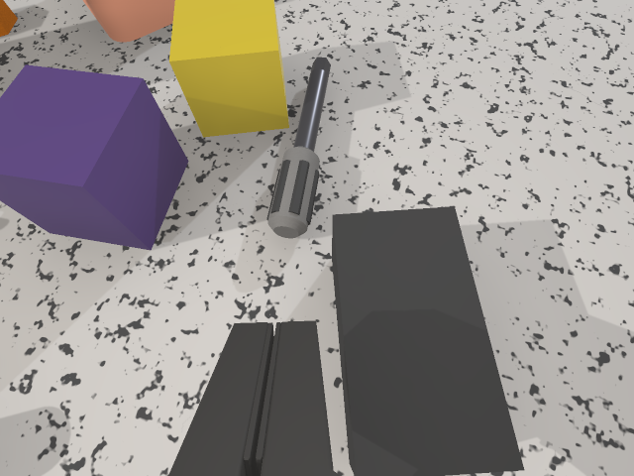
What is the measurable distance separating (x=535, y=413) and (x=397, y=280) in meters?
0.071

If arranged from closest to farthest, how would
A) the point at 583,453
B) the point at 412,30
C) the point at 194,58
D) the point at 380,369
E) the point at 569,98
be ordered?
the point at 380,369 < the point at 583,453 < the point at 194,58 < the point at 569,98 < the point at 412,30

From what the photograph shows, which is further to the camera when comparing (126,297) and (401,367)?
(126,297)

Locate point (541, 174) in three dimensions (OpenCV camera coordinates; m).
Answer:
(0.103, -0.029, 0.167)

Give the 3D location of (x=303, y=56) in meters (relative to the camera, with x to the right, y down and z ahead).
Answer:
(-0.008, -0.103, 0.207)

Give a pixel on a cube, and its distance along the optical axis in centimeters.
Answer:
(87, 156), 11.8 centimeters

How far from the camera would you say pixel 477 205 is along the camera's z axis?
161 millimetres

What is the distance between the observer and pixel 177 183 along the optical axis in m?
0.169

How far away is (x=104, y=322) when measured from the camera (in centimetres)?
14.2

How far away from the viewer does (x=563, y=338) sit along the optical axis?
0.135 metres

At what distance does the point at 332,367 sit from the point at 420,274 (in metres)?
0.050

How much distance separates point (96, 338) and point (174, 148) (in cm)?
8.4

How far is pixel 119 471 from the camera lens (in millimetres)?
120

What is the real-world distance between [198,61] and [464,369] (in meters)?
0.144

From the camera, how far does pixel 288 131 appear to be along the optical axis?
0.183 metres

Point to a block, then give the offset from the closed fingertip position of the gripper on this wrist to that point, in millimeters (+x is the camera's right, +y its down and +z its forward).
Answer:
[416, 349], offset (36, 1, 14)

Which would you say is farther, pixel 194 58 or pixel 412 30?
pixel 412 30

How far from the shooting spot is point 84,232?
15.1cm

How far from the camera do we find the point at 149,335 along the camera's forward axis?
0.459 feet

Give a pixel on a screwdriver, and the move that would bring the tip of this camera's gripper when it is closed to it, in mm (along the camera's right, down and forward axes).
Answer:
[300,163], offset (2, -60, 67)
